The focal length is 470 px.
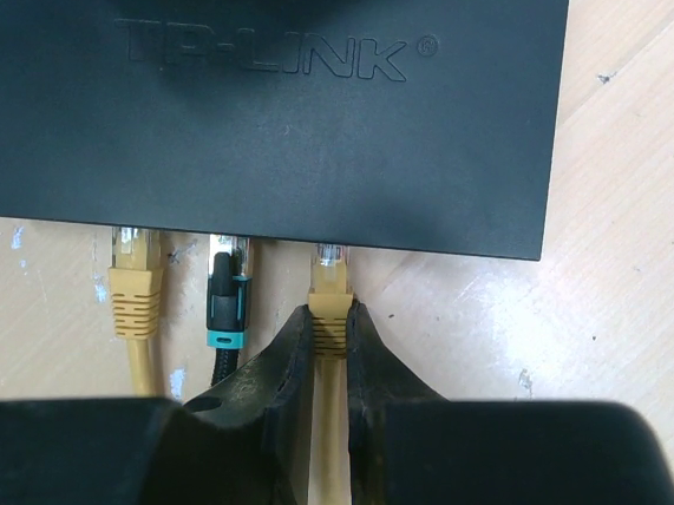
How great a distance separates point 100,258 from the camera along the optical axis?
0.15m

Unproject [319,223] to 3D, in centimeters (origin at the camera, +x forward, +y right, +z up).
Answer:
(12.1, -0.5, 0.7)

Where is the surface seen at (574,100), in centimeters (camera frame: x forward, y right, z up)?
(14.1, 7.3, 4.7)

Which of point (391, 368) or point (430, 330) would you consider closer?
point (391, 368)

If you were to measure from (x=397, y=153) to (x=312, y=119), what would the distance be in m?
0.02

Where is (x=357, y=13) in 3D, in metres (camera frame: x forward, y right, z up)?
(0.116, 0.005, 0.060)

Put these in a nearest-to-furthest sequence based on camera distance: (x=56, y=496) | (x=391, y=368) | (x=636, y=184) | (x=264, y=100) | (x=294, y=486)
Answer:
(x=56, y=496)
(x=294, y=486)
(x=391, y=368)
(x=264, y=100)
(x=636, y=184)

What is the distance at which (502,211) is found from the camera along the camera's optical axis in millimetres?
120

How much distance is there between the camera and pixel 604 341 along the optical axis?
146 mm

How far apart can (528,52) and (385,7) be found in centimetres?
3.8

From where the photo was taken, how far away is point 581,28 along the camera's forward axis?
14.0 centimetres

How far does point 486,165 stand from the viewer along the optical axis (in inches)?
4.66

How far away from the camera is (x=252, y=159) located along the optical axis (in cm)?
12.0

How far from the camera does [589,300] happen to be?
145 millimetres

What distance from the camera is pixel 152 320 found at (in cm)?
14.2

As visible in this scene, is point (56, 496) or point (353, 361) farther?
point (353, 361)

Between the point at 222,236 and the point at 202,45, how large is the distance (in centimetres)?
5.0

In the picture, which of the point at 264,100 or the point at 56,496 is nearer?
the point at 56,496

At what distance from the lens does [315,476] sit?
79 mm

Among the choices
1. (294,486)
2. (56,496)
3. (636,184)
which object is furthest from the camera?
(636,184)

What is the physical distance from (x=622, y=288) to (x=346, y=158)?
0.323 ft

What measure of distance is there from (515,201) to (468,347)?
5.2cm

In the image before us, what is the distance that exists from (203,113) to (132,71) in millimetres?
21
